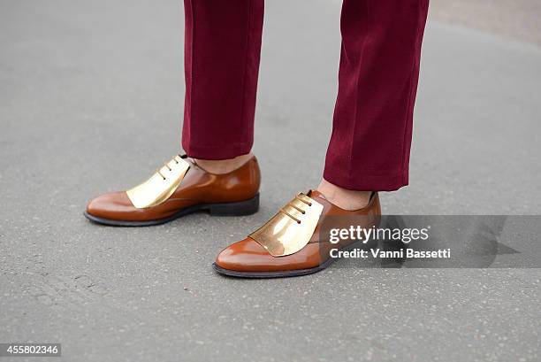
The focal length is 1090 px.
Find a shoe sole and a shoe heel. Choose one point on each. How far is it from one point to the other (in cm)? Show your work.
Shoe sole: at (209, 208), depth ≈ 169.2 cm
Shoe heel: at (235, 207), depth ≈ 169.3 cm
Gap in the image plane ≈ 4.1 cm
Depth gap = 169.3 - 169.2 = 0.1 cm
Distance = sqrt(gap in the image plane^2 + depth gap^2) = sqrt(4.1^2 + 0.1^2) = 4.1 cm
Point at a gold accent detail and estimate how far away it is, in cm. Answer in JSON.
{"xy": [290, 227], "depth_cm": 152.6}
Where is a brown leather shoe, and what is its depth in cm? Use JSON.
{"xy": [179, 195], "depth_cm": 165.3}
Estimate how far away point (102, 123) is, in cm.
216.4
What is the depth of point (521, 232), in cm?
169.6
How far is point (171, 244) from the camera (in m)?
1.60
